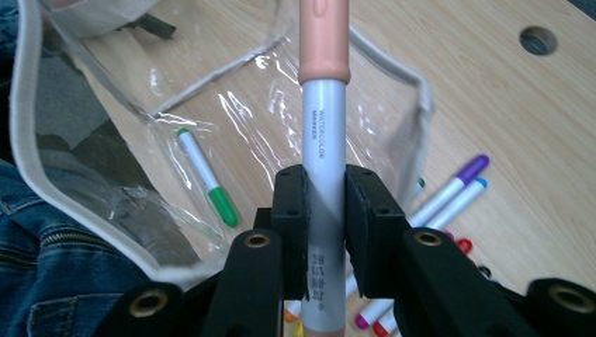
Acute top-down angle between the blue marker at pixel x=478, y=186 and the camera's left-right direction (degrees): 38
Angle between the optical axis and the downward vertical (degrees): 18
